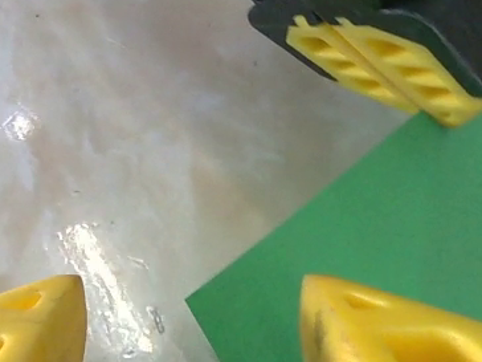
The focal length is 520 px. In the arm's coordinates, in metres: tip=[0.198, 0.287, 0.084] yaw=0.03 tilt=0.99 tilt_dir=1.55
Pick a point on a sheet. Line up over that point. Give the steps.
Sheet: at (456, 245)
Where the gripper would land: (174, 348)
Offset right in the picture ≈ 0.082 m
Offset up in the picture ≈ 0.025 m
Picture right, in the arm's axes = (cos(yaw), sin(yaw)) = (cos(0.03), sin(0.03)) = (1.000, 0.030)
Picture up, in the arm's axes = (-sin(yaw), cos(yaw)) = (-0.030, 1.000)
Move = offset right * picture right + offset up * picture up = 0.082 * (1.000, 0.030) + 0.025 * (-0.030, 1.000) = (0.081, 0.027) m
New position = tip + move = (0.198, 0.287) + (0.081, 0.027) = (0.279, 0.314) m
Length of the move = sqrt(0.081^2 + 0.027^2) = 0.085 m
Lined up before the move (within 0.02 m)? 0.085 >= 0.02, so no
